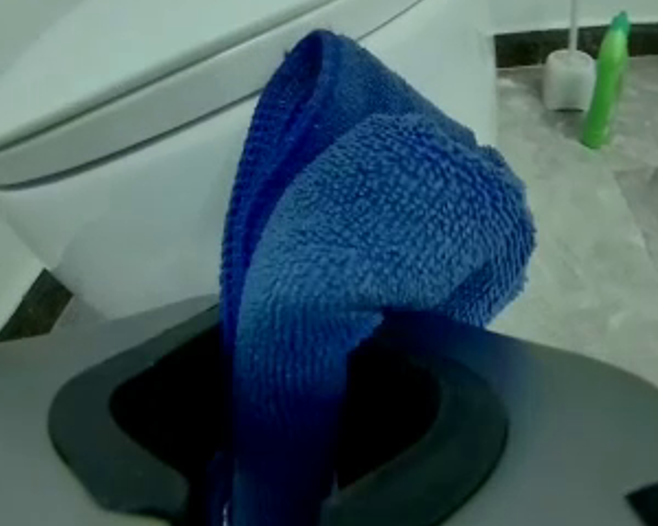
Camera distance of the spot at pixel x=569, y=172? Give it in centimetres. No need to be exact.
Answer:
53
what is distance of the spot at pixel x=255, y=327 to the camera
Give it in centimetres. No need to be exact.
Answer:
8
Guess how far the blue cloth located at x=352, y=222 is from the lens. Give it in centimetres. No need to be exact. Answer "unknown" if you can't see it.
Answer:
8
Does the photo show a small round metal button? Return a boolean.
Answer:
False
